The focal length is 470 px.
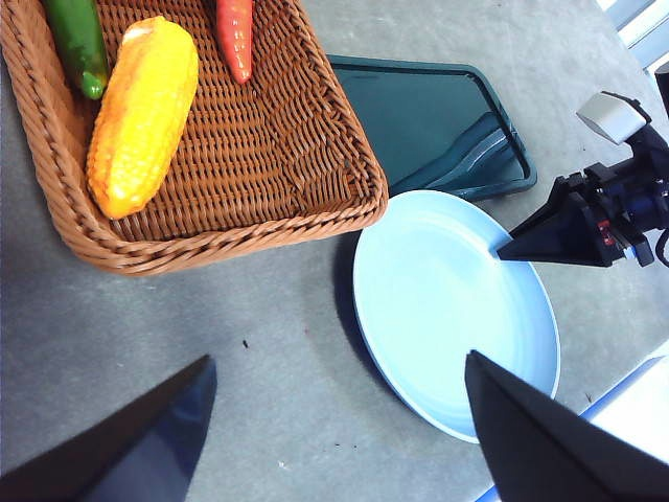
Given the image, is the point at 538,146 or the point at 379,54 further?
the point at 538,146

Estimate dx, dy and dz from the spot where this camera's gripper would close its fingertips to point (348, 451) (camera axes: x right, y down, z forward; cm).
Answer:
(0.3, 9.7, 17.8)

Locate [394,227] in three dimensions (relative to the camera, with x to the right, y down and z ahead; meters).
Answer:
(0.043, -0.020, 0.395)

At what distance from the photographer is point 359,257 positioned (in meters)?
0.350

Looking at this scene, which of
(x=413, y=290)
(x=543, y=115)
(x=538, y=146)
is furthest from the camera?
(x=543, y=115)

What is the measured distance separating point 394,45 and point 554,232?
274 millimetres

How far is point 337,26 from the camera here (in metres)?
0.488

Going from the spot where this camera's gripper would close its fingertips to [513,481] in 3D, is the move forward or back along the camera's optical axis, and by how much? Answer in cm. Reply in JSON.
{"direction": "back", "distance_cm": 2.8}

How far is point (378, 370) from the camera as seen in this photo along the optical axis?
1.106 feet

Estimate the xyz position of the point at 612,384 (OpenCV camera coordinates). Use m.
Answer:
(0.258, 0.127, 0.457)

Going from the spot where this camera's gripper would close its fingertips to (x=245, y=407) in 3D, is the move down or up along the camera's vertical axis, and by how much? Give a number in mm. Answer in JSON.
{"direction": "down", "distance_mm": 63}

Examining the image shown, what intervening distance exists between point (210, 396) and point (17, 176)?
0.239 metres

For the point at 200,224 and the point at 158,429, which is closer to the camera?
the point at 158,429

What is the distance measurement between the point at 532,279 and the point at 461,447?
167mm

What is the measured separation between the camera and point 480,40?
0.624 metres

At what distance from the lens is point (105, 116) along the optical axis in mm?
264

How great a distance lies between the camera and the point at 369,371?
33.3 centimetres

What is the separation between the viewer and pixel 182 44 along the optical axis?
0.987 ft

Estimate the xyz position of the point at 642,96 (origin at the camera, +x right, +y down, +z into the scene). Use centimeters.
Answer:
(52.0, -26.9, 82.7)

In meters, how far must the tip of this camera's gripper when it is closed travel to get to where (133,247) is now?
0.143

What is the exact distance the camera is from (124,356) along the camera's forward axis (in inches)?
10.42

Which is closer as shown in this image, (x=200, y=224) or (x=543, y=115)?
(x=200, y=224)

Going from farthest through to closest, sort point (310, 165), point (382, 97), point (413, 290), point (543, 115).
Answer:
1. point (543, 115)
2. point (382, 97)
3. point (413, 290)
4. point (310, 165)

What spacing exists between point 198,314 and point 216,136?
13.3cm

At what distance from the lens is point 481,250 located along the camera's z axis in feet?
1.445

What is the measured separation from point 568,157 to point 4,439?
24.53 inches

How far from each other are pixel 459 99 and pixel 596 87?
0.351 meters
